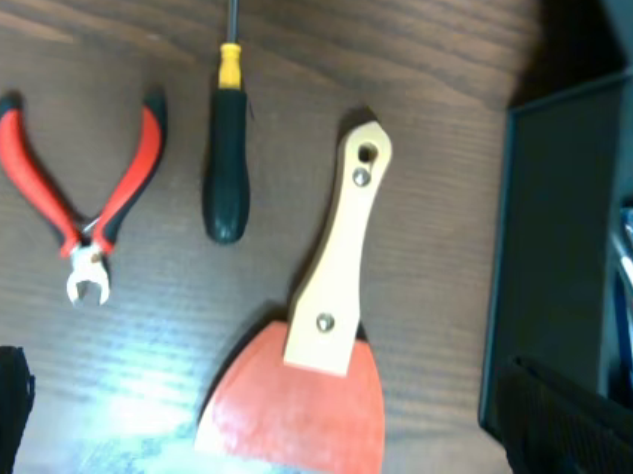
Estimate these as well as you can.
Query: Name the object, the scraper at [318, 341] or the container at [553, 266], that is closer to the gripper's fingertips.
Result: scraper
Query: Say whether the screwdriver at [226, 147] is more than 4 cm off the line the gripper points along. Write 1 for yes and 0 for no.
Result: 0
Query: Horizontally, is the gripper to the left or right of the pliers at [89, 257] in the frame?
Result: right
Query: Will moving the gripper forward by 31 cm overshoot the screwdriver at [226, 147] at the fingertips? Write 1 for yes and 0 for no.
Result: 1
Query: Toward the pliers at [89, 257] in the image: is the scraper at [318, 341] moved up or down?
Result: up
